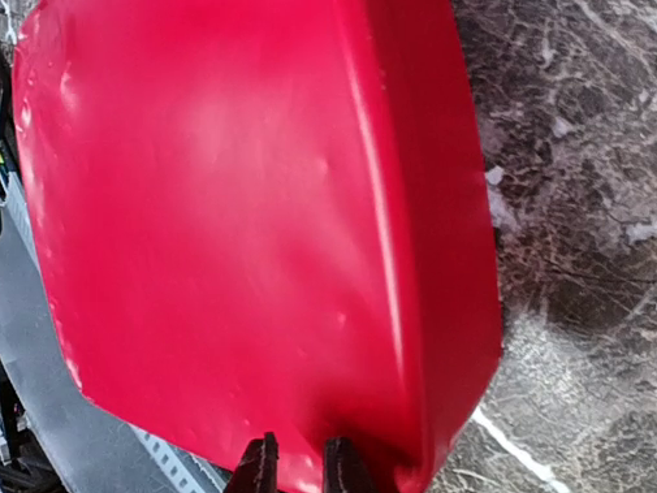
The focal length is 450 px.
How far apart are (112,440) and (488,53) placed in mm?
394

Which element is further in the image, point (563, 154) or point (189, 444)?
point (189, 444)

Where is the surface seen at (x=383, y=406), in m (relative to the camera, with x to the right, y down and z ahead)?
(0.011, 0.032, 0.086)

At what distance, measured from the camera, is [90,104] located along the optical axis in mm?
126

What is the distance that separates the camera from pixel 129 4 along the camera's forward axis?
10.5 cm

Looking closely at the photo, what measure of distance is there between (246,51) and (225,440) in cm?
10.5

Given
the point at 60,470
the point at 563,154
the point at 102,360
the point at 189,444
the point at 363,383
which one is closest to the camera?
the point at 363,383

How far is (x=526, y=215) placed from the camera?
0.399 ft

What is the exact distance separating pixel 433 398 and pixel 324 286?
0.032 m

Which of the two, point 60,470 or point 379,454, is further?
point 60,470

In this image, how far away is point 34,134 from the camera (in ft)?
0.522

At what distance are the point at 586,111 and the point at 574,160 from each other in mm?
14

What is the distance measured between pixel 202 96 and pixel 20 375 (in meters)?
0.613

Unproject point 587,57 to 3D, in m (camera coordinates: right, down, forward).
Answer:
(0.072, -0.050, 0.101)

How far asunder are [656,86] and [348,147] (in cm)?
8.9

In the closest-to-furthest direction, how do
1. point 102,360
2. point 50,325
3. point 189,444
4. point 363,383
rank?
1. point 363,383
2. point 189,444
3. point 102,360
4. point 50,325

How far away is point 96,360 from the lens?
0.538 ft

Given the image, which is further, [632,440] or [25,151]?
[25,151]

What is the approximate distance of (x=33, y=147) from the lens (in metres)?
0.162

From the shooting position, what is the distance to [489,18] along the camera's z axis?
11.3 cm

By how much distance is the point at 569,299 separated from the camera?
119mm

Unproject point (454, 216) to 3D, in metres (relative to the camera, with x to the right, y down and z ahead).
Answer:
(0.028, -0.007, 0.097)

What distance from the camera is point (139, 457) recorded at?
0.308 m
